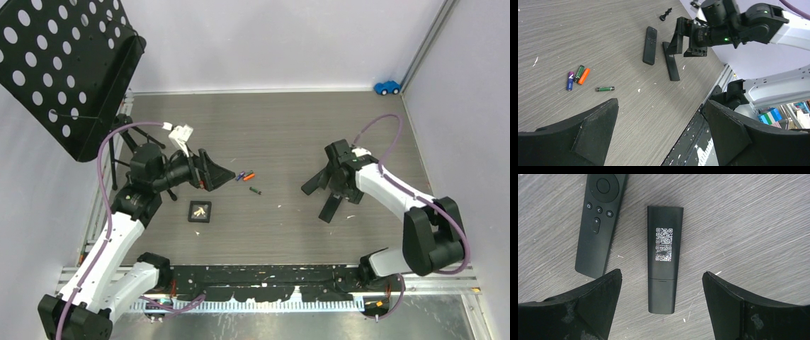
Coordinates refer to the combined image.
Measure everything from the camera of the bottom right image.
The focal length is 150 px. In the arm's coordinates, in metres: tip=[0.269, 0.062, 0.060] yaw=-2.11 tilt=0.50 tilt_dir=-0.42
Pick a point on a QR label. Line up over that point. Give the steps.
QR label: at (664, 258)
Spot straight below the gripper: (664, 260)
Offset right in the image ≈ 0.000 m
Offset up in the image ≈ 0.001 m
Image right, in the arm's axes = (cos(yaw), sin(yaw)) = (cos(-2.11), sin(-2.11)) = (-0.513, -0.858)
Image up, in the arm's axes = (-sin(yaw), cos(yaw)) = (0.858, -0.513)
Move = offset right × image right + offset up × image up = 0.000 × (-0.513, -0.858) + 0.001 × (0.858, -0.513) = (0.001, -0.001) m
Goal = tip + move = (0.269, 0.062) + (0.001, -0.001) = (0.270, 0.061) m
Distance to move = √(0.001² + (-0.001)²) = 0.001 m
Already lined up (within 0.02 m)? 0.001 < 0.02, so yes
